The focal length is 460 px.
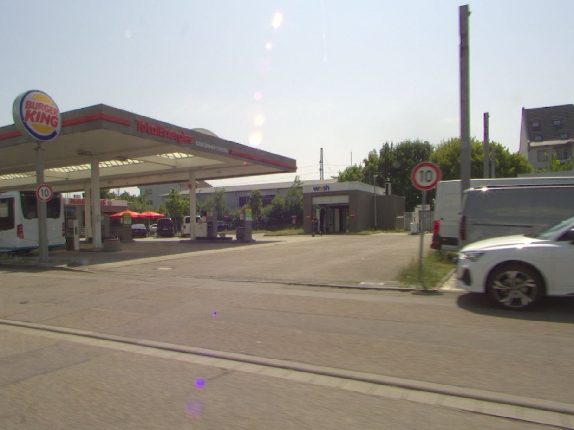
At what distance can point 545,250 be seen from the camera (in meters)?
7.49

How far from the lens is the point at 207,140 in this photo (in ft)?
77.0

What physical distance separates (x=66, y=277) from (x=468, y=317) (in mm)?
10168

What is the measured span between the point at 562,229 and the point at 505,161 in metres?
55.4

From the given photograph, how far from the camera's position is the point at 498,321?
22.9 feet

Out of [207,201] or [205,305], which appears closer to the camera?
[205,305]

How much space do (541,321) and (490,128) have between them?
2508cm

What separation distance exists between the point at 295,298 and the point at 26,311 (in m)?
5.06

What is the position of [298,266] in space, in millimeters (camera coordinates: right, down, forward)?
(323, 1535, 14159)

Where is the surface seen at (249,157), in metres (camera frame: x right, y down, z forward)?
(-2.28, -3.30, 27.40)

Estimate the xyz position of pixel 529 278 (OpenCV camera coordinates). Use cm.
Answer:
(369, 95, 756)

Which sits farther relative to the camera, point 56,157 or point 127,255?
point 56,157

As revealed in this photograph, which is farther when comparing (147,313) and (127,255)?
(127,255)

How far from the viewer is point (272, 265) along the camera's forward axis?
14648 mm

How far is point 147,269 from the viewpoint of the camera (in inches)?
536

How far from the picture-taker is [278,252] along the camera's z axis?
66.2 feet

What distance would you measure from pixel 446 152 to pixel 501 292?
186ft

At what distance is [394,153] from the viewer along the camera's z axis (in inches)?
2639

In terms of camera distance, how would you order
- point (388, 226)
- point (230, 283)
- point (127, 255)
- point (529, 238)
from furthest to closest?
1. point (388, 226)
2. point (127, 255)
3. point (230, 283)
4. point (529, 238)

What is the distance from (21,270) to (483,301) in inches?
515

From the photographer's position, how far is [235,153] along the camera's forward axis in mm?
25942

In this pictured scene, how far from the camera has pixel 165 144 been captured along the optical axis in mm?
21360

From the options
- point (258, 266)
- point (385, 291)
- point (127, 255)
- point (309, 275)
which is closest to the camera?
point (385, 291)
